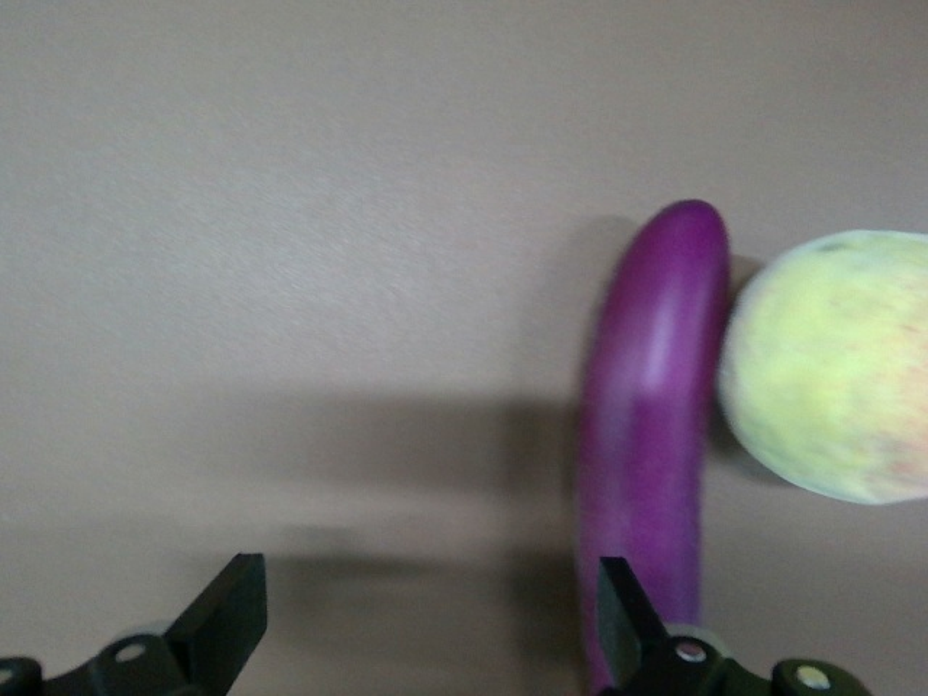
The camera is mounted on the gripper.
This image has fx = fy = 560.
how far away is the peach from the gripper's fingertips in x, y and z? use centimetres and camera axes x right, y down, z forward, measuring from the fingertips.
(10.1, -6.0, -2.5)
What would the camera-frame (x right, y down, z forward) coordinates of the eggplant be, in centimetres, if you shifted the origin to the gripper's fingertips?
(6.4, -4.3, -0.3)
